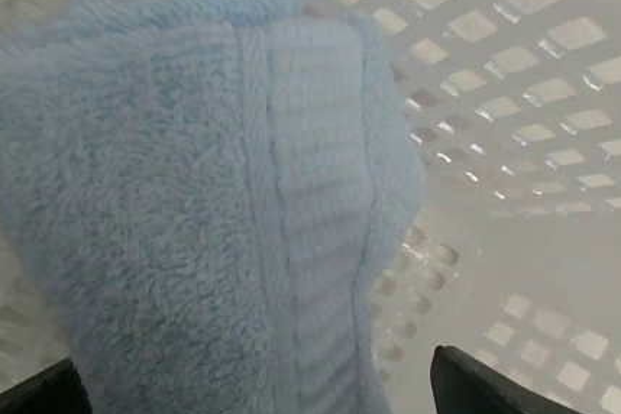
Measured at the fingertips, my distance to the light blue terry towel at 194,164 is 77 millimetres.
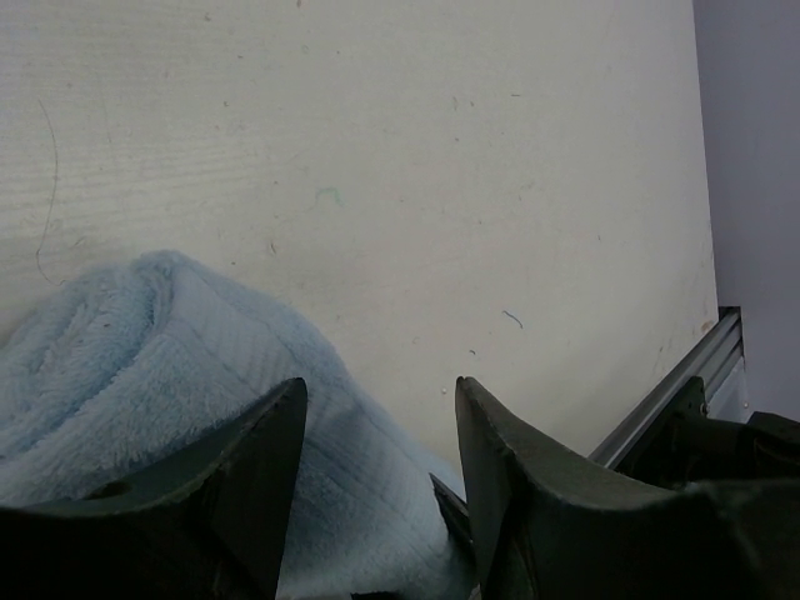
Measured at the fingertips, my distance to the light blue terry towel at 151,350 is 65 millimetres.
